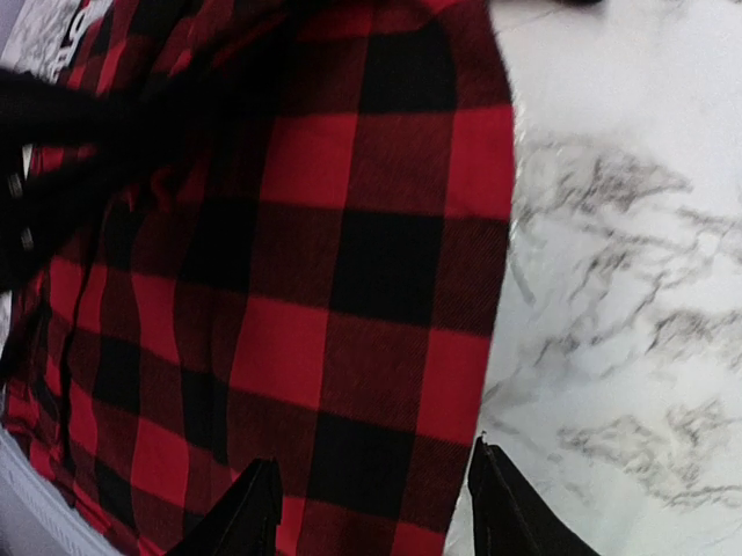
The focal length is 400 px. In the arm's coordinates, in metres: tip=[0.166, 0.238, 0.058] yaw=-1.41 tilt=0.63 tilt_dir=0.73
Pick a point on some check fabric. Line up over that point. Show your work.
Check fabric: pixel (282, 300)
Spot straight below the gripper: (411, 426)
Error right in the image ≈ -0.051 m
Error up in the image ≈ 0.046 m
Image right, in the arm's axes = (cos(yaw), sin(yaw)) = (cos(-1.41), sin(-1.41)) = (0.160, -0.987)
Image up, in the arm's axes = (-sin(yaw), cos(yaw)) = (0.987, 0.160)
Move = error right · image right + error up · image up = -0.051 · (0.160, -0.987) + 0.046 · (0.987, 0.160) = (0.037, 0.058) m
New position = tip + move = (0.166, 0.238) + (0.037, 0.058) = (0.203, 0.296) m
Distance to move = √(0.037² + 0.058²) = 0.069 m
Lined up before moving (within 0.02 m)? 0.069 ≥ 0.02, so no
